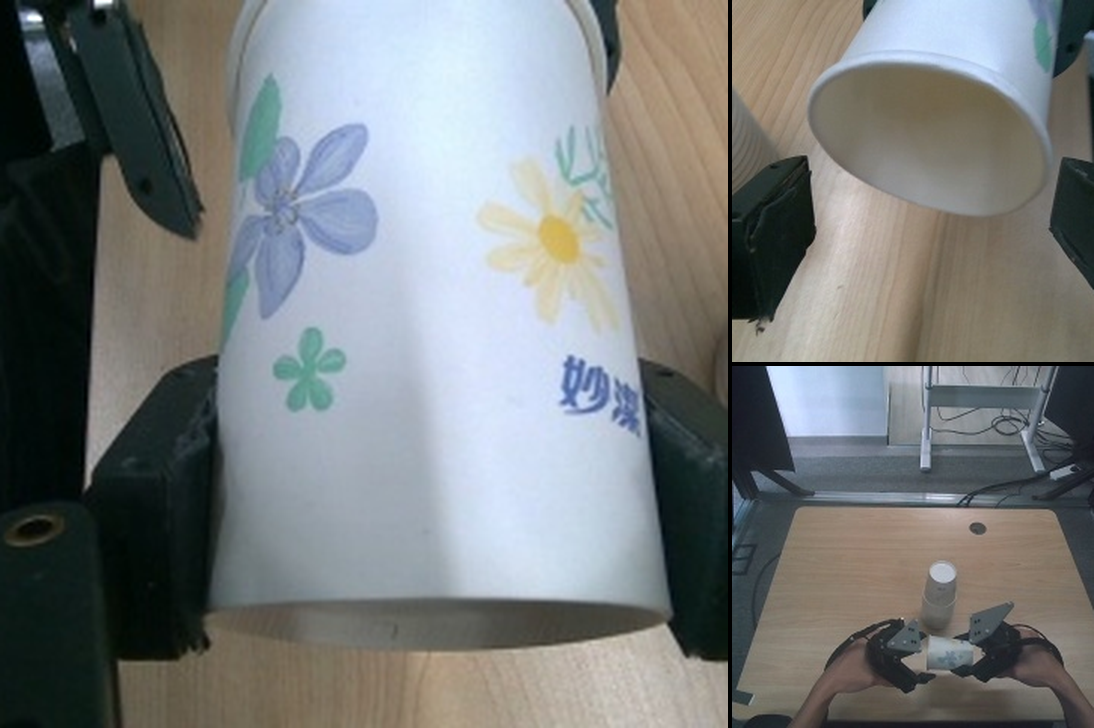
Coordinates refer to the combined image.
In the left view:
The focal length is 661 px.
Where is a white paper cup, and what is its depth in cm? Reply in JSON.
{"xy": [428, 304], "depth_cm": 6.8}
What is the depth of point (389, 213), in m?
0.071
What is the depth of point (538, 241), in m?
0.073
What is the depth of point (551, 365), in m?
0.069
